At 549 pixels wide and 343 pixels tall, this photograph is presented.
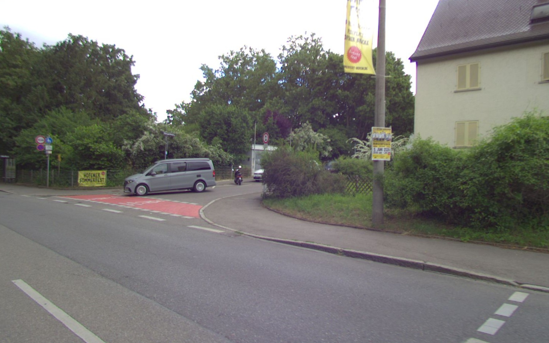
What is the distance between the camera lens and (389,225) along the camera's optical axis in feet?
31.6

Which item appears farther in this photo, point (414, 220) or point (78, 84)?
point (78, 84)

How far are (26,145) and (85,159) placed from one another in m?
8.37

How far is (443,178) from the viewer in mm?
8943

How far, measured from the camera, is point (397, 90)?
151 feet

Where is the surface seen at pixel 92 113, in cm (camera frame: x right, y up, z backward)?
(-1694, 522, -3397)

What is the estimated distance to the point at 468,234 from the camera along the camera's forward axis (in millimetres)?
8301

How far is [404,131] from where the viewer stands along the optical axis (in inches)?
2006

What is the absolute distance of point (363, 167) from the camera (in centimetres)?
2317

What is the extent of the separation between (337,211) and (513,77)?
12601 millimetres

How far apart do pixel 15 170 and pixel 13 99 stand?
7.24m

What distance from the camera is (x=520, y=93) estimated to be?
17460mm

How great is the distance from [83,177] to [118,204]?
882 cm

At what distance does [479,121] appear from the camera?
1858 cm

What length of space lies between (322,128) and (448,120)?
29.7 metres

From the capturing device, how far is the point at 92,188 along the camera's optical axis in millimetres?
24225

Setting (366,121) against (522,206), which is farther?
(366,121)

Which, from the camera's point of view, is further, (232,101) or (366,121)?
(232,101)

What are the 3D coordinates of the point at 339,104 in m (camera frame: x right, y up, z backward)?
(9.43, 9.59, -53.65)

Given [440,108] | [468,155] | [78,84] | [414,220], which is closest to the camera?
[468,155]

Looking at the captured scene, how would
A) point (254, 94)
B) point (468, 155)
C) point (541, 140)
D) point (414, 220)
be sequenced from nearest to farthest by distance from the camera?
point (541, 140) < point (468, 155) < point (414, 220) < point (254, 94)

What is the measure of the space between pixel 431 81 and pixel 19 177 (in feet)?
113

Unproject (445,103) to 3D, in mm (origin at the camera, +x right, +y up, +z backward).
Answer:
(9136, 3549, -19657)
